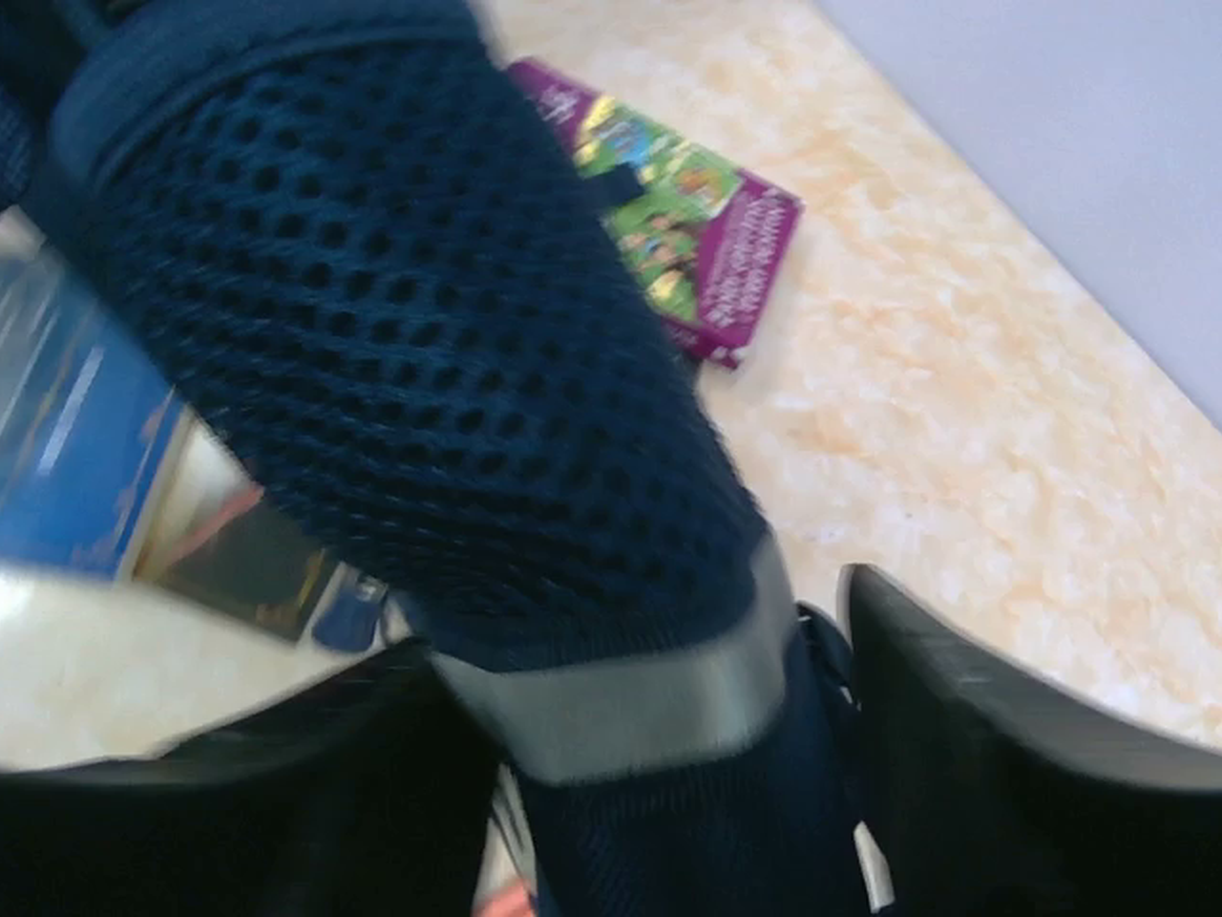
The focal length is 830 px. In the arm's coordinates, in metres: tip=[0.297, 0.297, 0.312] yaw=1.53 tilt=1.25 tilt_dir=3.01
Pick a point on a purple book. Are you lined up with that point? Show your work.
Purple book: pixel (697, 218)
Going straight down, the gripper lands at: (535, 711)
Error right in the image ~ 0.070 m
Error up in the image ~ 0.280 m
Image right, in the arm's axes = (cos(yaw), sin(yaw)) = (cos(1.53), sin(1.53)) = (0.041, 0.999)
Image up, in the arm's axes = (-sin(yaw), cos(yaw)) = (-0.999, 0.041)
Move = error right * image right + error up * image up = 0.070 * (0.041, 0.999) + 0.280 * (-0.999, 0.041) = (-0.277, 0.081) m
Target = tip + move = (0.297, 0.297) + (-0.277, 0.081) = (0.020, 0.378) m
Length of the move = sqrt((-0.277)**2 + 0.081**2) = 0.289 m
Lined up (within 0.02 m)? 0.289 >= 0.02, so no
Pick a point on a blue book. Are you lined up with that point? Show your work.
Blue book: pixel (41, 438)
Going straight down, the gripper lands at: (535, 711)
Error right in the image ~ -0.230 m
Error up in the image ~ 0.109 m
Image right, in the arm's axes = (cos(yaw), sin(yaw)) = (cos(1.53), sin(1.53)) = (0.041, 0.999)
Image up, in the arm's axes = (-sin(yaw), cos(yaw)) = (-0.999, 0.041)
Move = error right * image right + error up * image up = -0.230 * (0.041, 0.999) + 0.109 * (-0.999, 0.041) = (-0.118, -0.225) m
Target = tip + move = (0.297, 0.297) + (-0.118, -0.225) = (0.179, 0.072) m
Length of the move = sqrt((-0.118)**2 + (-0.225)**2) = 0.254 m
Lined up (within 0.02 m)? 0.254 >= 0.02, so no
